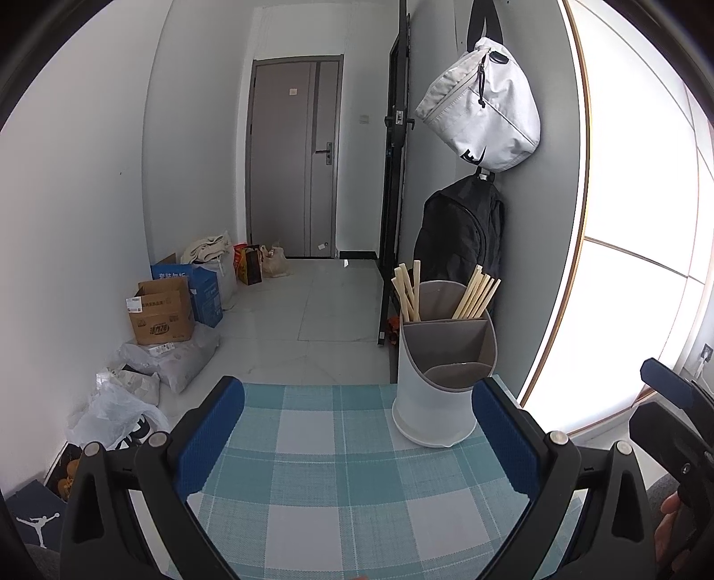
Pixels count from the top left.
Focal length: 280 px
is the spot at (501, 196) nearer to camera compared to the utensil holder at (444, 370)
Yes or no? no
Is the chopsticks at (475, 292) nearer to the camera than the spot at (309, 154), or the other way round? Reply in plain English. It looks like the chopsticks at (475, 292) is nearer.
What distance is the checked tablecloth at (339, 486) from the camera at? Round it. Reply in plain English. Approximately 25 cm.
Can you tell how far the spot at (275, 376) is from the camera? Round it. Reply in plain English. About 105 cm from the camera.
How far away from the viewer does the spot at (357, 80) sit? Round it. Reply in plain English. Close to 191 cm.
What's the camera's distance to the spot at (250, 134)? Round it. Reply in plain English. Somewhere near 207 cm.
